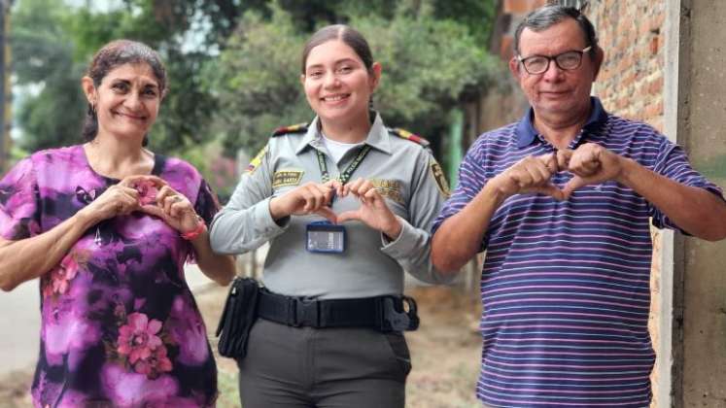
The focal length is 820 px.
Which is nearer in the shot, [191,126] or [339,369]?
[339,369]

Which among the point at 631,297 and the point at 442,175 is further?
the point at 442,175

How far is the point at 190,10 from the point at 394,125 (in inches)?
181

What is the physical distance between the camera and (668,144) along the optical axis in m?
2.24

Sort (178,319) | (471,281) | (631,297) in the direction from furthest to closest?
1. (471,281)
2. (178,319)
3. (631,297)

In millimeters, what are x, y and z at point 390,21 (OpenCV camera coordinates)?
(310, -2075, 9391)

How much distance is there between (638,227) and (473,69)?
6.80 m

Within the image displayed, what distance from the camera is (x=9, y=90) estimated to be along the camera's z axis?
88.5 ft

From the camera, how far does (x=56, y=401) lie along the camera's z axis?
2473 mm

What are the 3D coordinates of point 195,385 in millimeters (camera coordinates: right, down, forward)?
(-529, 574, 2611)

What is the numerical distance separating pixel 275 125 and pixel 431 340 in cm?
280

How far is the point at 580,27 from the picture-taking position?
2.28 meters

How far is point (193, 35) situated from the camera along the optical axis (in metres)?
12.1

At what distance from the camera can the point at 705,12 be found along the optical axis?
9.53 ft

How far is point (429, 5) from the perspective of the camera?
29.7 feet

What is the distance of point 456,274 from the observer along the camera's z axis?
8.28ft

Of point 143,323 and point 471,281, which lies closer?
point 143,323

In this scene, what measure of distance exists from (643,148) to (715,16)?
94 centimetres

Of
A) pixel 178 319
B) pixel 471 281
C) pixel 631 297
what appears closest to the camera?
pixel 631 297

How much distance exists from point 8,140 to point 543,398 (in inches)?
1056

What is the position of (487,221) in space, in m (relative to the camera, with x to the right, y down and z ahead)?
(0.33, 0.05, 2.21)

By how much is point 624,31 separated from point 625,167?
2263 millimetres

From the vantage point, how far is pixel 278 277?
259 centimetres
